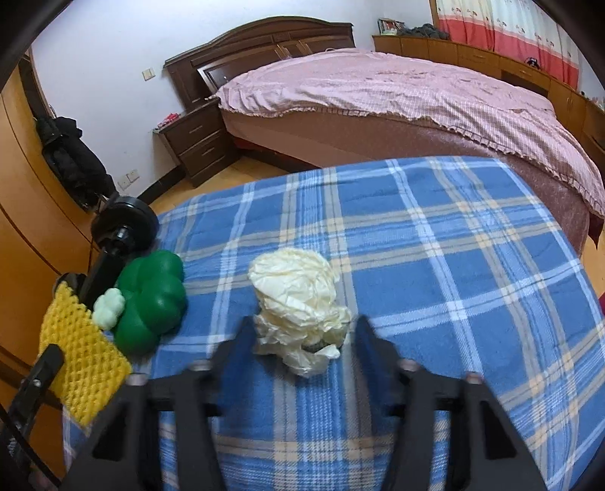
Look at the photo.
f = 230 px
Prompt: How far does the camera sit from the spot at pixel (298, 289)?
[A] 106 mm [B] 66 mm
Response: [A]

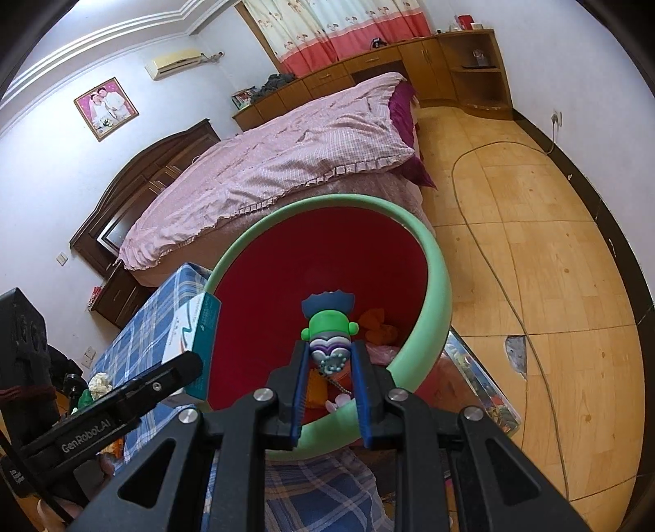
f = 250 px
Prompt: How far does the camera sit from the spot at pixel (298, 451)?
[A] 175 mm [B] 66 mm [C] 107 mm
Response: [C]

